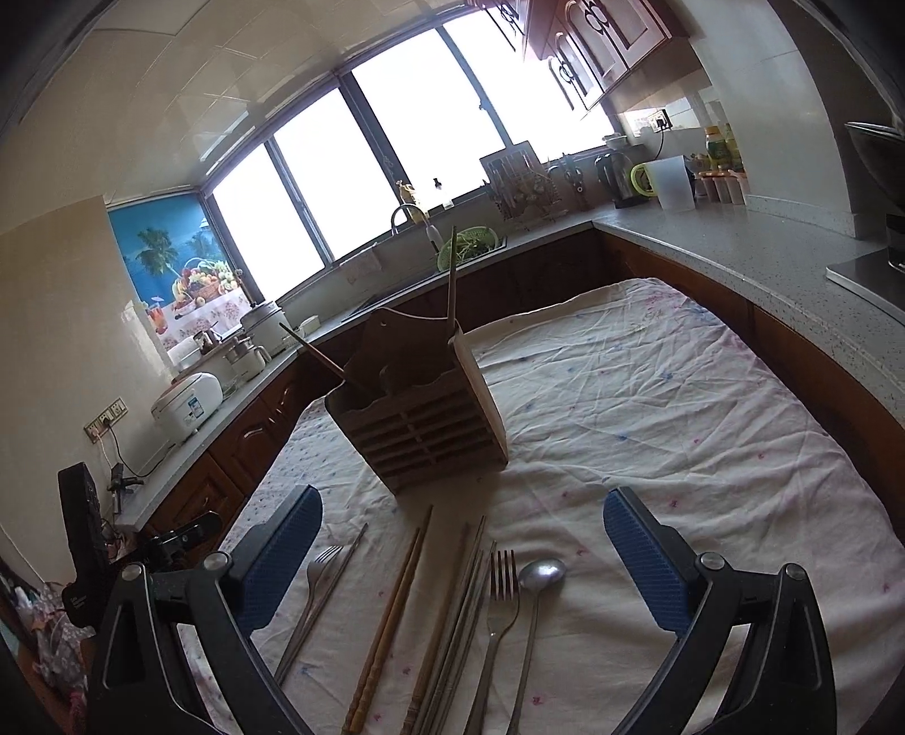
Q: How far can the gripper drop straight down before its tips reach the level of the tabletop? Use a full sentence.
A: The fingertips are 14.4 centimeters off the tabletop.
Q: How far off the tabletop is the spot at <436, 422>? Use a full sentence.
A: Measured up from the tabletop, the spot at <436, 422> is at 6.9 centimeters.
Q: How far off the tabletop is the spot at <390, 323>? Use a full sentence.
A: Measured up from the tabletop, the spot at <390, 323> is at 16.2 centimeters.
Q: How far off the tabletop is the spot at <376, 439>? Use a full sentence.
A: The spot at <376, 439> is 7.4 centimeters above the tabletop.
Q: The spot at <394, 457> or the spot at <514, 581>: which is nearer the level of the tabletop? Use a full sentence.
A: Of the spot at <394, 457> and the spot at <514, 581>, the spot at <514, 581> is lower.
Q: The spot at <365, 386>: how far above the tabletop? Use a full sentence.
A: The spot at <365, 386> is 11.3 centimeters above the tabletop.
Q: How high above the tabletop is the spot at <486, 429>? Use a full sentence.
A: Measured up from the tabletop, the spot at <486, 429> is at 4.3 centimeters.
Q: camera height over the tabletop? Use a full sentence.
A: The lens's height over the tabletop is 22.9 centimeters.
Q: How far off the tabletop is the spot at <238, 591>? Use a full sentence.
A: Measured up from the tabletop, the spot at <238, 591> is at 18.8 centimeters.
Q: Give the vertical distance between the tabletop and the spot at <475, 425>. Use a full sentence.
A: The spot at <475, 425> is 5.1 centimeters above the tabletop.
